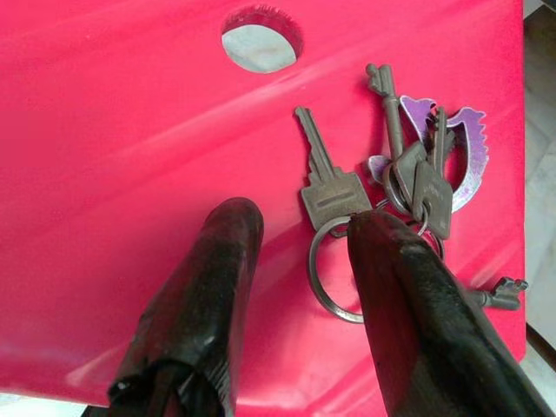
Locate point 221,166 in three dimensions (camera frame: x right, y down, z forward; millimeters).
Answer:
(-16, -11, 113)

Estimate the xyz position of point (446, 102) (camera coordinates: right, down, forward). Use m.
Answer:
(0.072, -0.041, 0.142)

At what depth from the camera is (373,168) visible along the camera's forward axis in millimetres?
122

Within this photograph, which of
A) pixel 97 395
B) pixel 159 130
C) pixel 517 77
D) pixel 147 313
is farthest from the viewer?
pixel 517 77

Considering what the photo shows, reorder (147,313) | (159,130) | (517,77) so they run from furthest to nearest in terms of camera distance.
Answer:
(517,77) → (159,130) → (147,313)

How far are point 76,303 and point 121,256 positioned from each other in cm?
1.6

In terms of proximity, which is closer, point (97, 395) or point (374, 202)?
point (97, 395)

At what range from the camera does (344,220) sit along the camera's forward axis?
111mm

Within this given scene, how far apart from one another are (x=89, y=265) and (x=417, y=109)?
123 millimetres

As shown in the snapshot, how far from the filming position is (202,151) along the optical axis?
0.370ft

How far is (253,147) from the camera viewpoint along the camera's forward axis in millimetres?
118

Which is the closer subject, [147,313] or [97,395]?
[147,313]

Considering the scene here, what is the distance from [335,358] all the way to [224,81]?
0.098 m

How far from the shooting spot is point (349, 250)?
108 millimetres

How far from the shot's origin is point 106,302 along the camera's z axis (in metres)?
0.095

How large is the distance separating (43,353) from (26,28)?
0.094m

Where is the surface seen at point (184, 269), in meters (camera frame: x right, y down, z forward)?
(-0.016, 0.013, 0.066)

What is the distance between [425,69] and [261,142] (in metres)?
0.078

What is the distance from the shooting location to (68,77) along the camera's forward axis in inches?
4.21

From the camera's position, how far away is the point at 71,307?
0.304ft

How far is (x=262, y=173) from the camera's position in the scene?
0.116m

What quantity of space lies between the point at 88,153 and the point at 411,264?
3.67 inches
